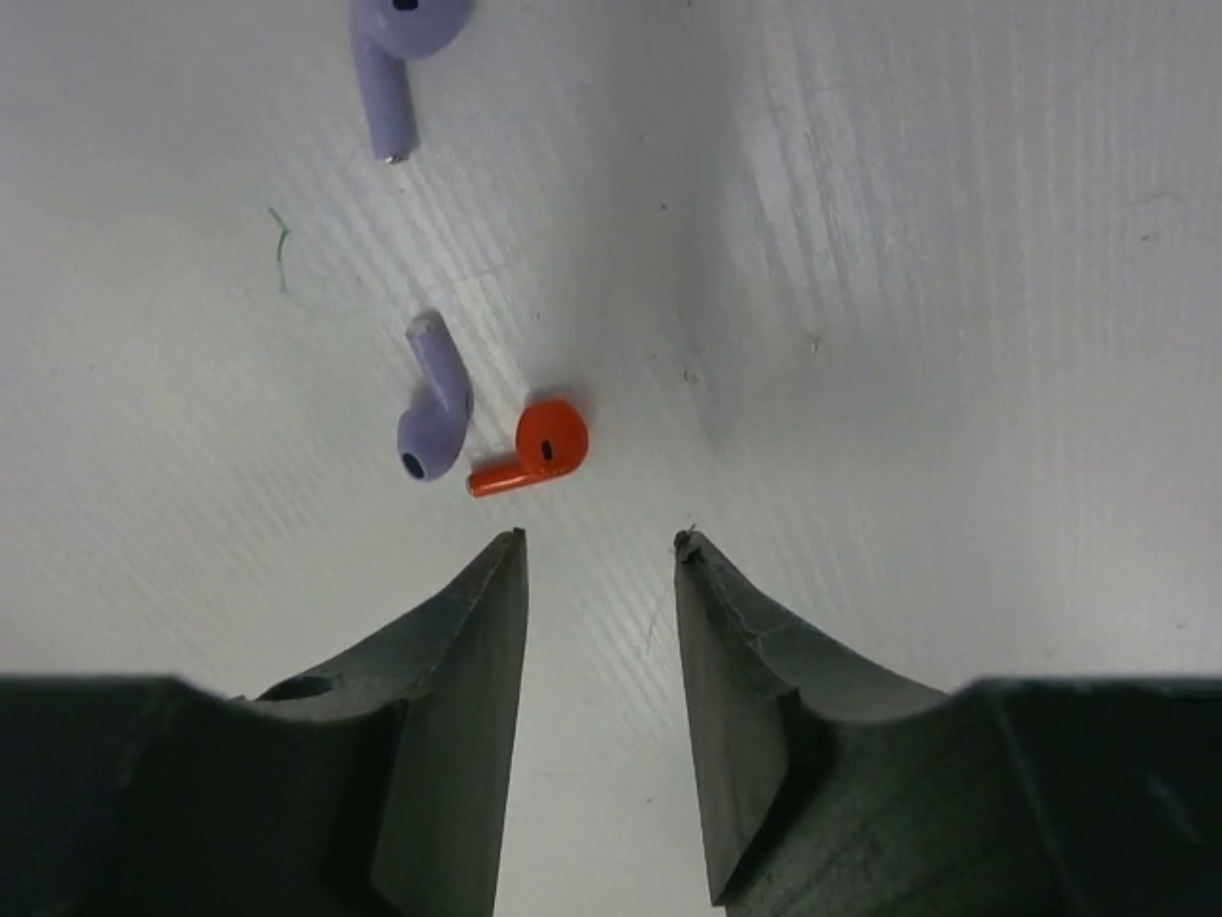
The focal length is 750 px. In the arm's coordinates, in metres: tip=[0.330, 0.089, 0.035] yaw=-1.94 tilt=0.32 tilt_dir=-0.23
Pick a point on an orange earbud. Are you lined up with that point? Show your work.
Orange earbud: pixel (545, 446)
Going straight down, the gripper lands at: (607, 476)
Gap right in the image ≈ -0.012 m
Gap up in the image ≈ 0.012 m
Image right, in the arm's axes = (cos(yaw), sin(yaw)) = (cos(-1.94), sin(-1.94)) = (-0.361, -0.933)
Image up, in the arm's axes = (-sin(yaw), cos(yaw)) = (0.933, -0.361)
Move = gap right × image right + gap up × image up = -0.012 × (-0.361, -0.933) + 0.012 × (0.933, -0.361) = (0.016, 0.007) m
New position = tip + move = (0.330, 0.089) + (0.016, 0.007) = (0.346, 0.096) m
Length of the move = √(0.016² + 0.007²) = 0.017 m
Lined up (within 0.02 m)? 0.017 < 0.02, so yes
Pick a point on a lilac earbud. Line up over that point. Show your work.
Lilac earbud: pixel (434, 409)
Going straight down, the gripper lands at: (607, 476)
Gap right in the image ≈ -0.036 m
Gap up in the image ≈ 0.020 m
Image right, in the arm's axes = (cos(yaw), sin(yaw)) = (cos(-1.94), sin(-1.94)) = (-0.361, -0.933)
Image up, in the arm's axes = (-sin(yaw), cos(yaw)) = (0.933, -0.361)
Move = gap right × image right + gap up × image up = -0.036 × (-0.361, -0.933) + 0.020 × (0.933, -0.361) = (0.032, 0.026) m
New position = tip + move = (0.330, 0.089) + (0.032, 0.026) = (0.362, 0.115) m
Length of the move = √(0.032² + 0.026²) = 0.041 m
Lined up already (within 0.02 m)? 0.041 ≥ 0.02, so no
